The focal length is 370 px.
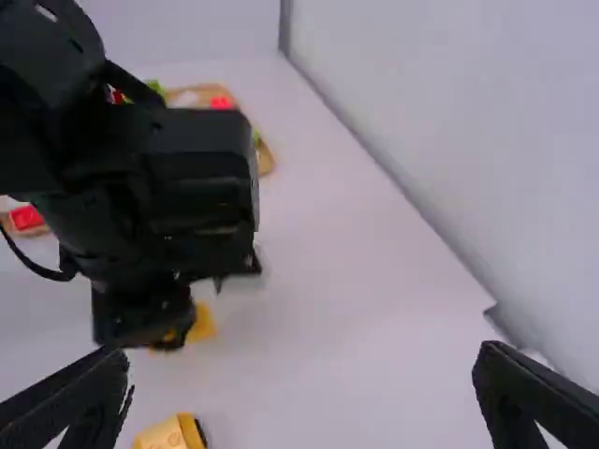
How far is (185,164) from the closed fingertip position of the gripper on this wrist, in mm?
122

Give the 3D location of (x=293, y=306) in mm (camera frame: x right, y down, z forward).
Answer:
(-9, 93, 440)

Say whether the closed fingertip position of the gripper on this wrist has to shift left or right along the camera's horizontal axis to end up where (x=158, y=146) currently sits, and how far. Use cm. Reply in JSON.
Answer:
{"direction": "left", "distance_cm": 6.9}

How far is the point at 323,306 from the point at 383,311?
0.07 m

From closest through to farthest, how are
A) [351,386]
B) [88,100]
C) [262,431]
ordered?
1. [88,100]
2. [262,431]
3. [351,386]

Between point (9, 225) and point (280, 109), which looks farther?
point (280, 109)

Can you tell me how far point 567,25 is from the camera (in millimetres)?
344

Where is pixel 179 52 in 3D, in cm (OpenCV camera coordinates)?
(-25.6, -37.2, 77.0)

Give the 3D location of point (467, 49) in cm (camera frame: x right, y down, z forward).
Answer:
(20.4, -22.0, 44.4)

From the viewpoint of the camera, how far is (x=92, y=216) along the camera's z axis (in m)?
0.20

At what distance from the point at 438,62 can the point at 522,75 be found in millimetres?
124

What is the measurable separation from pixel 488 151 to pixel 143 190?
16.60 inches

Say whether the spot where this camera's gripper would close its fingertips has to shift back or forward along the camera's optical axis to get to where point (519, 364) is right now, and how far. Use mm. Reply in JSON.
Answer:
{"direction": "back", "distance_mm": 19}

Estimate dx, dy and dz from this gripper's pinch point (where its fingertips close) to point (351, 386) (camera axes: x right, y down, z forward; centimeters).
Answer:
(5.3, 13.2, 29.1)

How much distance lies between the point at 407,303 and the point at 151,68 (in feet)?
2.23

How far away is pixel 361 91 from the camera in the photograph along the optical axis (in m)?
0.66

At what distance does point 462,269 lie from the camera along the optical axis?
50.6 cm

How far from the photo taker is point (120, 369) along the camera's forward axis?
0.09 m

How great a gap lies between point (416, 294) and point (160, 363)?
0.31 meters

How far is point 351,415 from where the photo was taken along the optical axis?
14.48 inches

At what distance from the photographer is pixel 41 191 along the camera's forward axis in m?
0.17

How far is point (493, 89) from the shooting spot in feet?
1.40

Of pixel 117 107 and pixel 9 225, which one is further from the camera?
pixel 9 225

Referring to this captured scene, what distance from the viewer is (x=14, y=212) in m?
0.46

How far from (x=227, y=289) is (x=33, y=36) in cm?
33.6

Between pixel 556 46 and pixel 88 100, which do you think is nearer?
pixel 88 100

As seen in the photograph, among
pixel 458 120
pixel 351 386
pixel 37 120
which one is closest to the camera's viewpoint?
pixel 37 120
